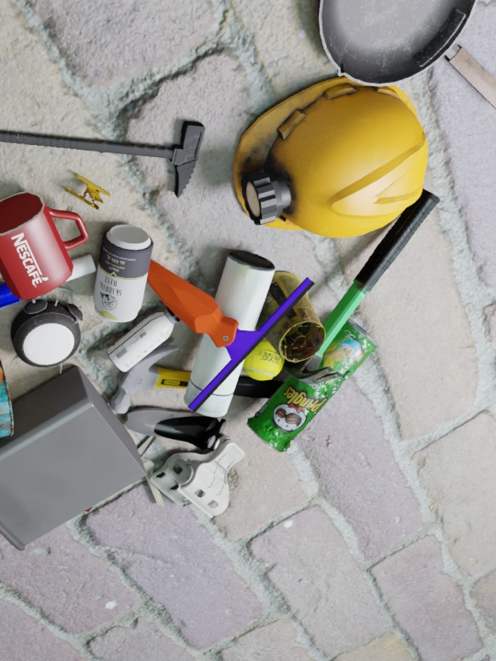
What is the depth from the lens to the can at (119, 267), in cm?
107.7
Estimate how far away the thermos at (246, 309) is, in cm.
116.2
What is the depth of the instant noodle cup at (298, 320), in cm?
117.0
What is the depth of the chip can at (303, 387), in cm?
126.6
